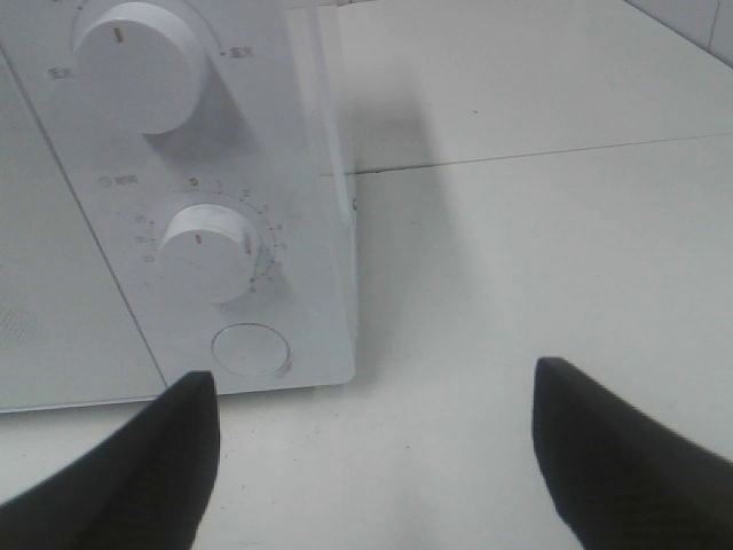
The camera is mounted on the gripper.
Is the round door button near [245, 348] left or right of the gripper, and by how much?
Left by 2.3 inches
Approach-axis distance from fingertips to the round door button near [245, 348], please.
5.6 inches
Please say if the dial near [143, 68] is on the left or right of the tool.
Left
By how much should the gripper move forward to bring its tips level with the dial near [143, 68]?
3.7 inches
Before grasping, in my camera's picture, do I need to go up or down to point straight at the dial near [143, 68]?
Up
